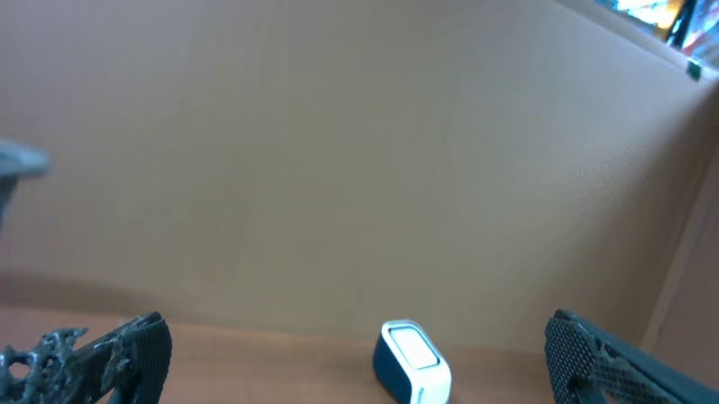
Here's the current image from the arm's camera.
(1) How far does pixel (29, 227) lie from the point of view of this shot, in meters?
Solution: ~0.531 m.
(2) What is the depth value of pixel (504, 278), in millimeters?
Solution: ~782 mm.
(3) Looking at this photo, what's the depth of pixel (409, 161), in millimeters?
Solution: ~667 mm.
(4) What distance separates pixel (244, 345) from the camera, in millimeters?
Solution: ~611 mm.
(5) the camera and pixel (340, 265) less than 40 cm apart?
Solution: No.
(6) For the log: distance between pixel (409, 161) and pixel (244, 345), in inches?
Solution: ~16.9 in.
